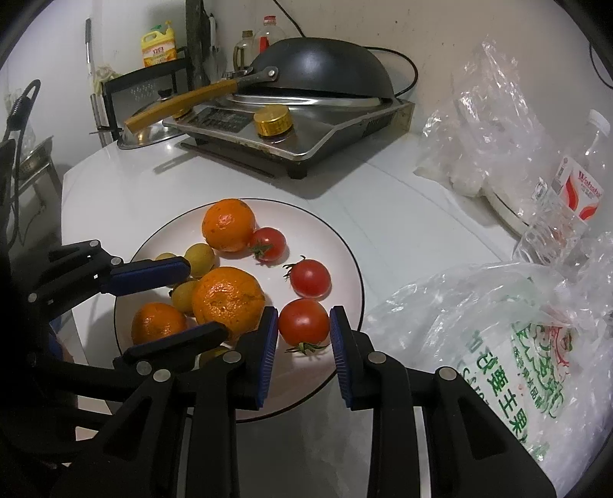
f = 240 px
Looking at this photo, what's the depth of the white plate located at (336, 245), in cm? Leave out the unit. Answer: 17.4
Looking at this photo, what's the depth of the point at (263, 79), in cm? Leave out the unit. Answer: 29.8
Looking at this photo, what's the depth of the wok located at (321, 69), in cm? Leave out the unit. Answer: 28.8
Looking at this photo, what's the depth of the tomato located at (303, 322), in cm? Leave out the unit. Answer: 11.3
Looking at this photo, what's the depth of the point at (212, 116), in cm? Leave out the unit. Answer: 28.2
